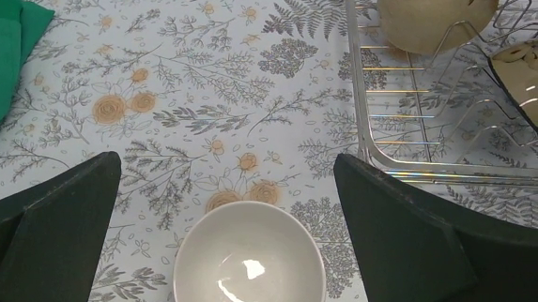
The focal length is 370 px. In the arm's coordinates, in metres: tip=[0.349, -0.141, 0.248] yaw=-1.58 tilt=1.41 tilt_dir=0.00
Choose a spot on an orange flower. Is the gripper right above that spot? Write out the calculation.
Orange flower: at (109, 109)
Where the gripper would land: (234, 258)
Error right in the image ≈ -0.148 m
Error up in the image ≈ 0.164 m
Image right, in the arm's axes = (cos(yaw), sin(yaw)) = (cos(-1.58), sin(-1.58)) = (-0.009, -1.000)
Image up, in the arm's axes = (-sin(yaw), cos(yaw)) = (1.000, -0.009)
Move = error right × image right + error up × image up = -0.148 × (-0.009, -1.000) + 0.164 × (1.000, -0.009) = (0.165, 0.147) m
New position = tip + move = (0.349, -0.141) + (0.165, 0.147) = (0.514, 0.006) m
Distance to move = √(0.165² + 0.147²) = 0.221 m
Lined up (within 0.02 m)? 0.221 ≥ 0.02, so no
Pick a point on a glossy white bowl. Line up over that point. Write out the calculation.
Glossy white bowl: at (249, 276)
Where the gripper would land: (234, 258)
Error right in the image ≈ 0.013 m
Error up in the image ≈ -0.016 m
Image right, in the arm's axes = (cos(yaw), sin(yaw)) = (cos(-1.58), sin(-1.58)) = (-0.009, -1.000)
Image up, in the arm's axes = (-sin(yaw), cos(yaw)) = (1.000, -0.009)
Move = error right × image right + error up × image up = 0.013 × (-0.009, -1.000) + (-0.016) × (1.000, -0.009) = (-0.016, -0.013) m
New position = tip + move = (0.349, -0.141) + (-0.016, -0.013) = (0.333, -0.154) m
Distance to move = √((-0.016)² + (-0.013)²) = 0.021 m
Lined up before moving (within 0.02 m)? 0.021 ≥ 0.02, so no
